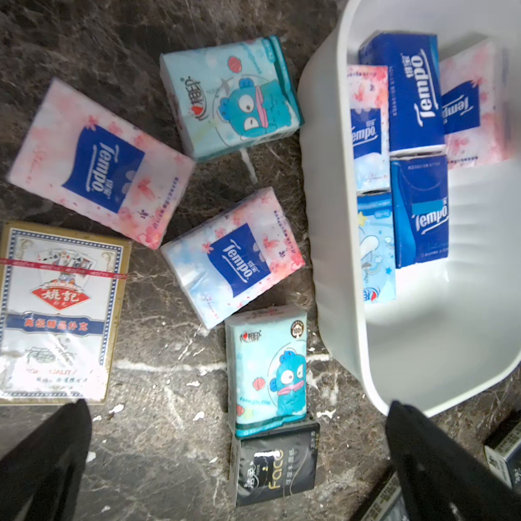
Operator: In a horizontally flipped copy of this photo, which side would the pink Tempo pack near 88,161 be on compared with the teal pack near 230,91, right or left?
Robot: Right
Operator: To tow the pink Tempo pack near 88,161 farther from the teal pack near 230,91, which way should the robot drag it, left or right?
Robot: Left
